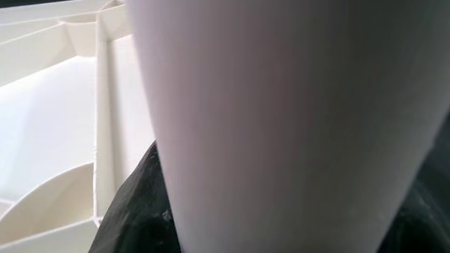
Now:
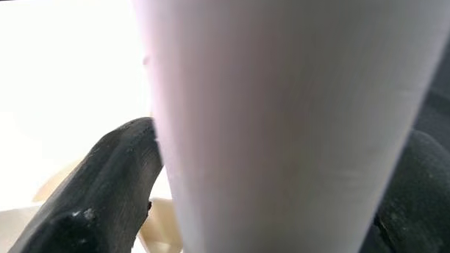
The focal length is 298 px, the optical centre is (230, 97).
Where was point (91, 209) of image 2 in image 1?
on the gripper
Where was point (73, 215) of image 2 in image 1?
on the gripper
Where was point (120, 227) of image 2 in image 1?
on the gripper
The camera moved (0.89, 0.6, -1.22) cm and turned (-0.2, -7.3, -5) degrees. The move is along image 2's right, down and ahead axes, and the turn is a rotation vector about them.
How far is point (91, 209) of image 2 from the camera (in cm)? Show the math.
Same point in image 1: it moves with the camera, so can't triangulate
Depth by eye ≈ 6.0 cm
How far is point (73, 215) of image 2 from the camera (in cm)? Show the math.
Same point in image 1: it moves with the camera, so can't triangulate
Depth by eye ≈ 5.7 cm
